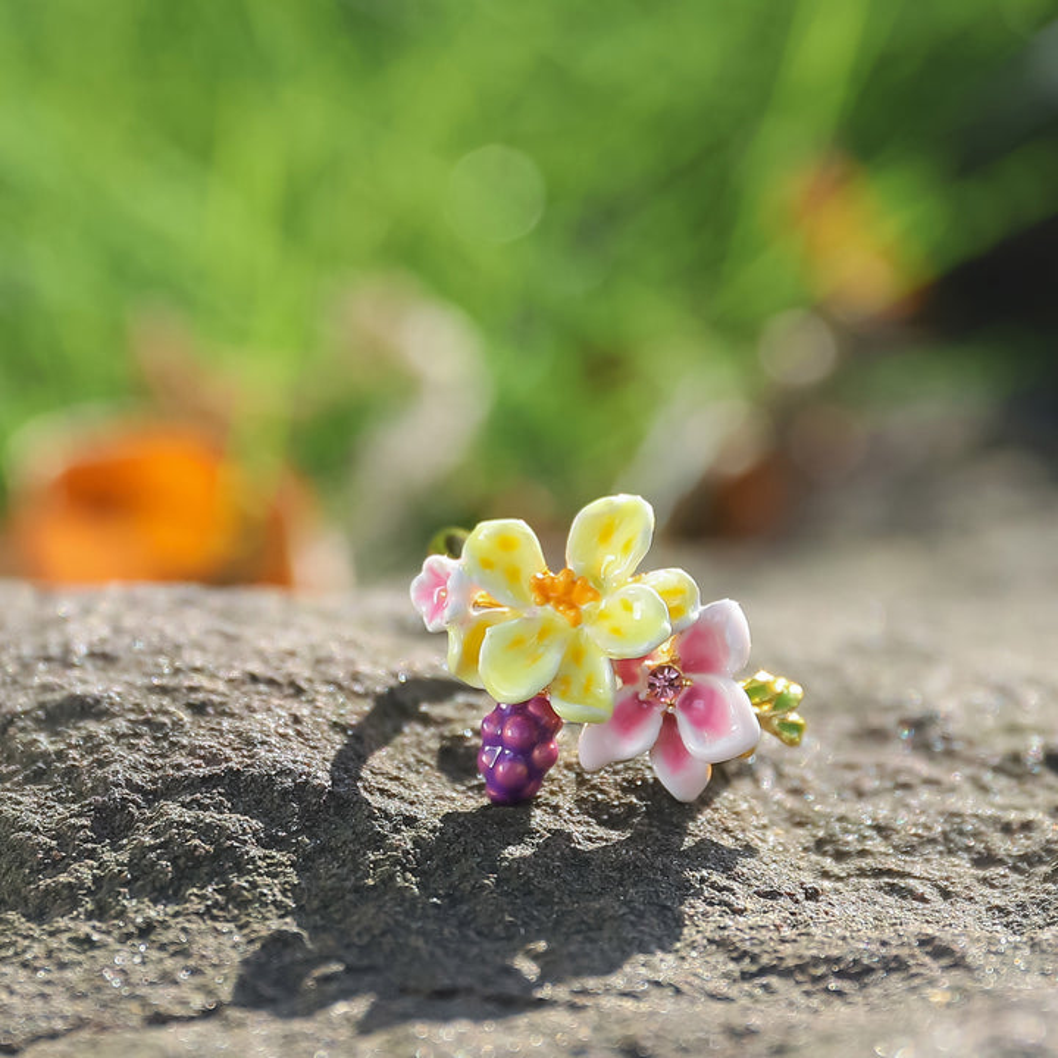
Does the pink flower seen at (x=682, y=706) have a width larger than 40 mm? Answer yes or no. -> No
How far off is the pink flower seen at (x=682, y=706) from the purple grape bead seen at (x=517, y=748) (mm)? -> Approximately 12 mm
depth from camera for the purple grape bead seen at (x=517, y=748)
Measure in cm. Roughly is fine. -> Approximately 13 cm
